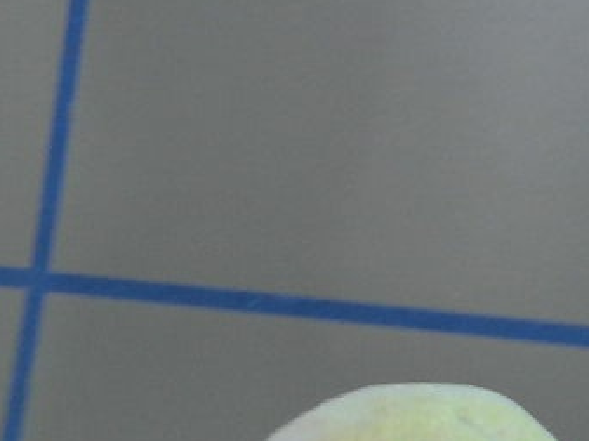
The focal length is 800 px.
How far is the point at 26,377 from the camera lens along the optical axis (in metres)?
0.405

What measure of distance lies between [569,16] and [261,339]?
0.711 feet

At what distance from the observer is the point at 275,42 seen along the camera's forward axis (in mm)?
398

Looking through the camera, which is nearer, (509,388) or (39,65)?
(509,388)

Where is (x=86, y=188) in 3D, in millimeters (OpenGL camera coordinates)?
(-103, 16, -407)

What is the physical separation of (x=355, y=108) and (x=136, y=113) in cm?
11.0

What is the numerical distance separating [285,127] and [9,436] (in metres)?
0.201

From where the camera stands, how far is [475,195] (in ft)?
1.246

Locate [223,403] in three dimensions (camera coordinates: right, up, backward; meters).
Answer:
(-0.034, -0.087, -0.391)

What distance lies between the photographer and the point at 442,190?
0.382 m

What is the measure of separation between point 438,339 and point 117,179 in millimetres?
176

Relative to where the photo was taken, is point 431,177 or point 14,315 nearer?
point 431,177

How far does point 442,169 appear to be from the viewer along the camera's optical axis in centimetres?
38.3

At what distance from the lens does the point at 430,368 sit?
0.378 m

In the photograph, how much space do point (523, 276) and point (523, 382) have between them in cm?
4.9

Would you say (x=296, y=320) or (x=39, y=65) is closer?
(x=296, y=320)

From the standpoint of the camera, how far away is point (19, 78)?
0.416 m

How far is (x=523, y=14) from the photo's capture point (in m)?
0.381

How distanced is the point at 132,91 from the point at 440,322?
19.0cm

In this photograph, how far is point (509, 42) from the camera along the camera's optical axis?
381mm

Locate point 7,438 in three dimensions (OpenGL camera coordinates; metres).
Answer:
(-0.138, -0.105, -0.405)
